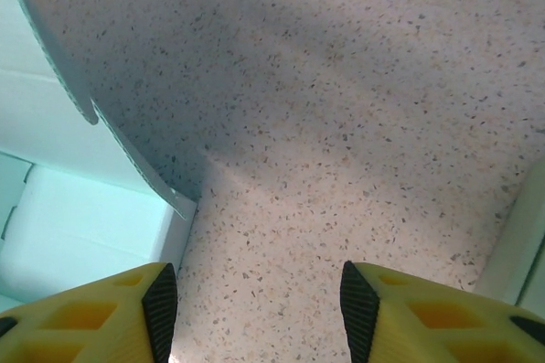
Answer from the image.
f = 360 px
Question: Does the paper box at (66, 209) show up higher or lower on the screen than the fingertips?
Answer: Higher

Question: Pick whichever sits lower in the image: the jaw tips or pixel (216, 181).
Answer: The jaw tips

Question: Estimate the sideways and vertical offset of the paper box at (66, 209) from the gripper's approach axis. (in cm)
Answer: Left by 14.5 cm, then down by 9.0 cm

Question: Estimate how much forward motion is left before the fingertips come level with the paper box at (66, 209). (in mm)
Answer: Approximately 153 mm

